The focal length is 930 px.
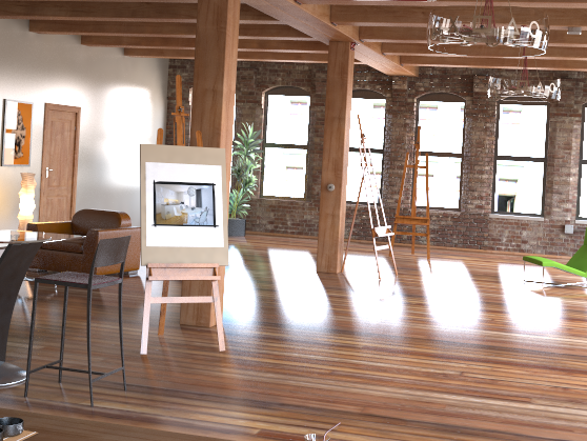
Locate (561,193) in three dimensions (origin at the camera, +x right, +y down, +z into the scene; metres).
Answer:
(4.70, -0.48, 16.17)

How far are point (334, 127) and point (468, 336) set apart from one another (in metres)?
4.63

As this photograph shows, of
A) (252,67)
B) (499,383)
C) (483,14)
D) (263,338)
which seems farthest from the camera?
(252,67)

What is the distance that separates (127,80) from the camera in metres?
16.7

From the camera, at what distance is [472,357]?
7526 millimetres

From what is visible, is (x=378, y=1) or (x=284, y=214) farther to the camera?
(x=284, y=214)

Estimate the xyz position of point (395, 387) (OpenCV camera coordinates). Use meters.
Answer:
(0.69, 1.14, 6.41)

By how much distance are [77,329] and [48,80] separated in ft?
24.0

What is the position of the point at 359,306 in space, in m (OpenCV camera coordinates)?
(0.69, 0.90, 9.79)

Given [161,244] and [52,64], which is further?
[52,64]

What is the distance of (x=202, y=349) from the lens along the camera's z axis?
732cm

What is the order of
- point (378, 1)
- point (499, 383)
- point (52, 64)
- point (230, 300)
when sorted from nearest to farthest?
point (499, 383) → point (378, 1) → point (230, 300) → point (52, 64)

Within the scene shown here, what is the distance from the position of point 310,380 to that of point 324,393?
0.34 m

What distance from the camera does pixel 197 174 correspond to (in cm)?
744

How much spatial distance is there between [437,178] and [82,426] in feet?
46.2

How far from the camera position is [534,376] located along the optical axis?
6.96 m

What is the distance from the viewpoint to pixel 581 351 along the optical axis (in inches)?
315

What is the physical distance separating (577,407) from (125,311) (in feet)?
14.4

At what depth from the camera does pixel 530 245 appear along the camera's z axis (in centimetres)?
1637

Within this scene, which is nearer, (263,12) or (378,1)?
(378,1)

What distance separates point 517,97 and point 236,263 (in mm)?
4578

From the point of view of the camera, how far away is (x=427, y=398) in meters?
6.17

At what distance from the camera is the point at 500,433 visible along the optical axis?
5.45 meters
